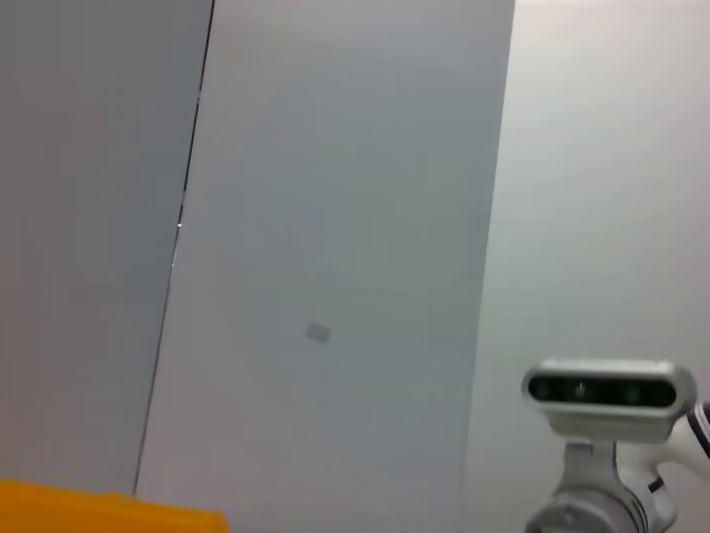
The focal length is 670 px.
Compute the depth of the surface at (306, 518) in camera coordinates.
83.3cm
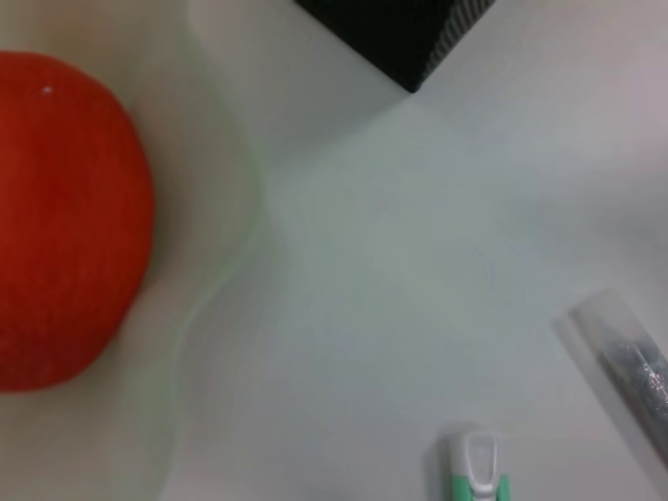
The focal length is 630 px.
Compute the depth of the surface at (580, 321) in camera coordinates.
19.8cm
